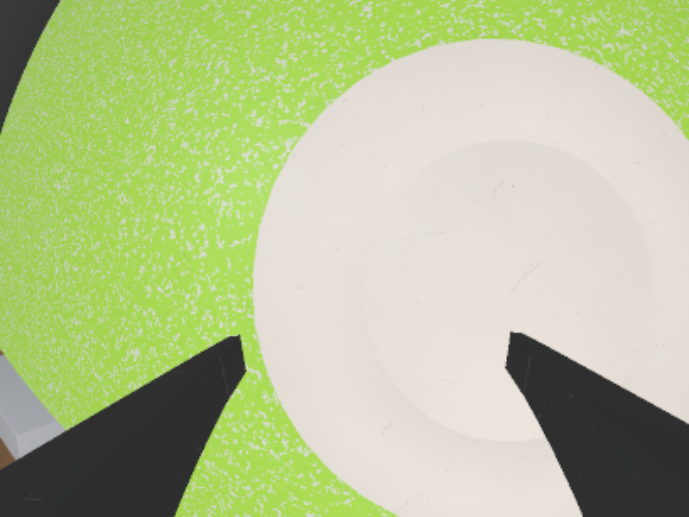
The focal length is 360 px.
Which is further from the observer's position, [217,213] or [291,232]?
[217,213]

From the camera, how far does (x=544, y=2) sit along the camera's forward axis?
153 millimetres

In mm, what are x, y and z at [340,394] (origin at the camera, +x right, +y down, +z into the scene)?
(-3, 65, 163)

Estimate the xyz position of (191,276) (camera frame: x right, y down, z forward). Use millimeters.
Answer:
(-92, 9, 203)

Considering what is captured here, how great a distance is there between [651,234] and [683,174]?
38mm

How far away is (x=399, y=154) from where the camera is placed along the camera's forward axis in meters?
0.164

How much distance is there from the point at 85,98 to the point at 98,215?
5.16 inches

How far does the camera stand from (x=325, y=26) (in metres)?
0.189

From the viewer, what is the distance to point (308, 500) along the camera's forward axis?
0.176 m

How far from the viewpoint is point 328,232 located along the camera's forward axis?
169mm

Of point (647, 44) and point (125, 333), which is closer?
point (647, 44)

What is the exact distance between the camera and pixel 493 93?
0.493 ft

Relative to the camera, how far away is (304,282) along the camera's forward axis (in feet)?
0.558

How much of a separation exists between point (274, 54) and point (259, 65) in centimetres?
1.1

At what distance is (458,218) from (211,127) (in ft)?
0.512

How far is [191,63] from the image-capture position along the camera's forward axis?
0.216 m
